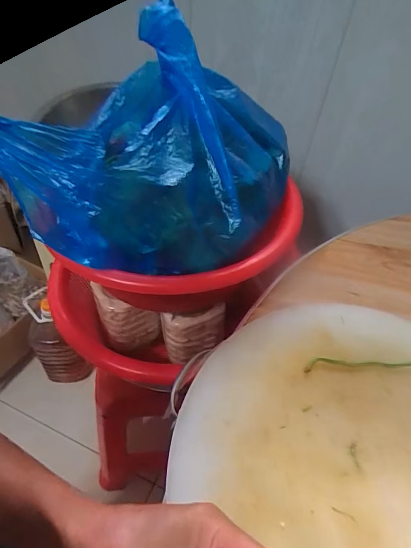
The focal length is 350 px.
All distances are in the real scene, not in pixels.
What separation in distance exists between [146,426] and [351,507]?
44.4cm

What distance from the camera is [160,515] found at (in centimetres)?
25.2

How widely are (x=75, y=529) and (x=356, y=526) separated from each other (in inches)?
9.42

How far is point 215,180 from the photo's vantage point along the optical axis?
0.404 meters

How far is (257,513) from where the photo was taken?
1.049ft

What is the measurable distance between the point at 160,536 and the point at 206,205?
0.289m

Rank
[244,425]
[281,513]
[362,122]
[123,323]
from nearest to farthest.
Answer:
[281,513]
[244,425]
[123,323]
[362,122]

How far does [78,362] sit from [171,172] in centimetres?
84.1

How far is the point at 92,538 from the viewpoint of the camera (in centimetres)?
24.5

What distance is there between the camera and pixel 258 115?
1.668ft

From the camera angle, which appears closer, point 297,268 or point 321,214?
point 297,268

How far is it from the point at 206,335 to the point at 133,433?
29.4cm

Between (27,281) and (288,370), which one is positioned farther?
(27,281)

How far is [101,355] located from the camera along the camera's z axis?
498 millimetres

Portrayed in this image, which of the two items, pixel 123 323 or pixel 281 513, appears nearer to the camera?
pixel 281 513

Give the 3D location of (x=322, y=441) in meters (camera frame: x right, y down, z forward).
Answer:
(0.120, 0.171, 0.366)

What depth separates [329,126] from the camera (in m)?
0.872

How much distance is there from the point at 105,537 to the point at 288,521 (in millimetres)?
164

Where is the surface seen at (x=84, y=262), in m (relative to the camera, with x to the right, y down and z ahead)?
(-0.134, -0.013, 0.389)

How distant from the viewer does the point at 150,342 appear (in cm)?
64.1

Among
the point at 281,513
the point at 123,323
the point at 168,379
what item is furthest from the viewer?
the point at 123,323

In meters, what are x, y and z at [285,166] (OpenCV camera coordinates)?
(0.115, -0.155, 0.506)

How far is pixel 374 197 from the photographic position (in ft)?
3.325
